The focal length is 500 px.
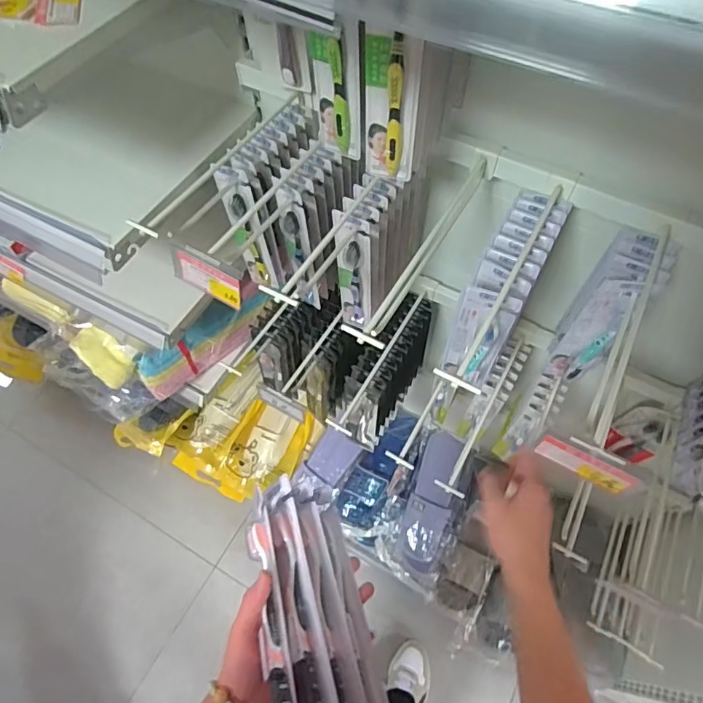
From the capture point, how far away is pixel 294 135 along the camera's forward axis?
1.981 feet

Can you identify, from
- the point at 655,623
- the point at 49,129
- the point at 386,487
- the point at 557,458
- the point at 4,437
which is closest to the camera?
the point at 557,458

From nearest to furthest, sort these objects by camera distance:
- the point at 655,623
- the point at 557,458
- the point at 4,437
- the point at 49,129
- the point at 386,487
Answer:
the point at 557,458
the point at 49,129
the point at 655,623
the point at 386,487
the point at 4,437

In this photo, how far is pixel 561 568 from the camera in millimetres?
1165

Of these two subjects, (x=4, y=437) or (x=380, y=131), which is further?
(x=4, y=437)

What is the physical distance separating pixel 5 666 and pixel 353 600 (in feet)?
4.303

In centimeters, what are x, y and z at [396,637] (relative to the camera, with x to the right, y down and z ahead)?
(11.9, 76.0, 132.6)

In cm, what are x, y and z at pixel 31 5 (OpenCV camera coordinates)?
(-30.0, -32.4, 46.2)

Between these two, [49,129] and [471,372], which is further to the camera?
[49,129]

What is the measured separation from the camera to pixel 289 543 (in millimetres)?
488

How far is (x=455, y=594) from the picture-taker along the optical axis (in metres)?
1.165

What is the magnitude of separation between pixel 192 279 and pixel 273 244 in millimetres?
227

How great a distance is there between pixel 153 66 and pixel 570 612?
4.168 feet

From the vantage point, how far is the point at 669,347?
26.68 inches

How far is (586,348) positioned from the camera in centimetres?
59.7

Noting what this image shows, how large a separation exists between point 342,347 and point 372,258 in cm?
26.2

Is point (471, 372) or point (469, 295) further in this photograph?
point (471, 372)

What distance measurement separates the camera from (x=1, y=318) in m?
1.425

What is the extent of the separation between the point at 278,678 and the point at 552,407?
493 mm

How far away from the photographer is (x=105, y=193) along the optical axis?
72.8 centimetres

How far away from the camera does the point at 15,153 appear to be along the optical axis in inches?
26.46

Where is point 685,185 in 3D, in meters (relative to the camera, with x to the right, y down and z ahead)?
(0.321, -0.160, 0.473)

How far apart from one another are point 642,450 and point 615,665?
531mm
